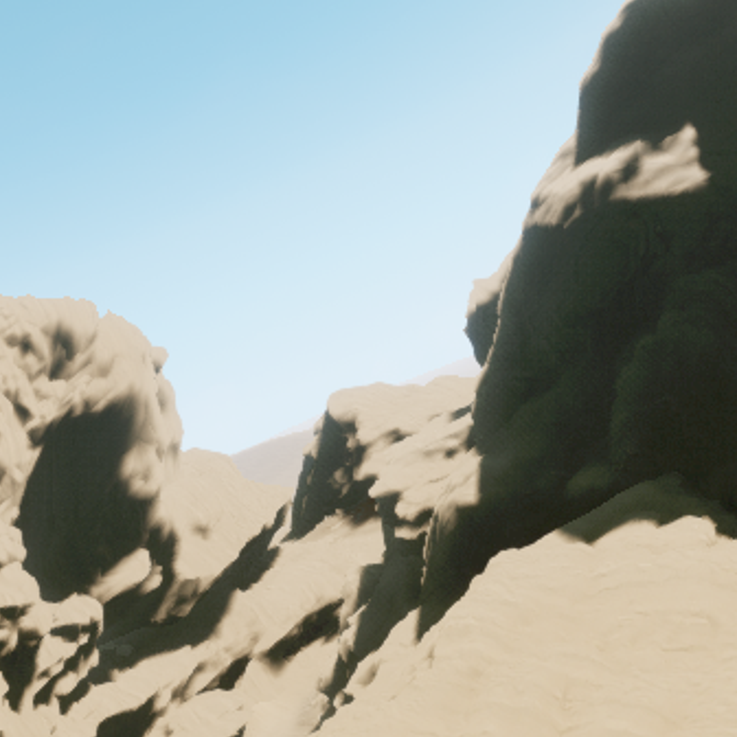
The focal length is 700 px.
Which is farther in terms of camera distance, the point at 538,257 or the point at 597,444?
the point at 538,257

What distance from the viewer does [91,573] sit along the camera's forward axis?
69904 millimetres

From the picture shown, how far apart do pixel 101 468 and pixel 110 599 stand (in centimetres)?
1295

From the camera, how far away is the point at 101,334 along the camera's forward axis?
7060 centimetres

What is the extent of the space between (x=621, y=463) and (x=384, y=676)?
1843 centimetres

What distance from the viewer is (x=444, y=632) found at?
33360 millimetres

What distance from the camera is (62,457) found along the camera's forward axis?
65.7 meters

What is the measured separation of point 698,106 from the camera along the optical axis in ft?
151

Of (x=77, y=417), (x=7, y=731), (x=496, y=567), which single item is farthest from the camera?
(x=77, y=417)

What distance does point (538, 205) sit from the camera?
169ft

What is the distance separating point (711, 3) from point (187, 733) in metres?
73.2

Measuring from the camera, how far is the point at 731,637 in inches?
1071

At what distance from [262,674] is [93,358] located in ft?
123

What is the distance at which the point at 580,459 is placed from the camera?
46130 mm

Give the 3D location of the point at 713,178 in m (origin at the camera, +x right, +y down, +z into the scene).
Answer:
(20.31, -11.48, 42.00)

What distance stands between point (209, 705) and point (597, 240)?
5432cm

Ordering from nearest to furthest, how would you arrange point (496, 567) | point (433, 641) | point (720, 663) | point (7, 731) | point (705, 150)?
point (720, 663)
point (433, 641)
point (496, 567)
point (705, 150)
point (7, 731)

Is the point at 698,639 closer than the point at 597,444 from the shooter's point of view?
Yes

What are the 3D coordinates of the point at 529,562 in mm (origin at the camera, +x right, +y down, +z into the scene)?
(7751, 9267, 36373)

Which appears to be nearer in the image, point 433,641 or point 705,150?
point 433,641

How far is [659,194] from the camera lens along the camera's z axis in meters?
42.8

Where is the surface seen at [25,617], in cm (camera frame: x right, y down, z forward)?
(-2573, 1819, 5296)

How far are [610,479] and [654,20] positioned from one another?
113ft
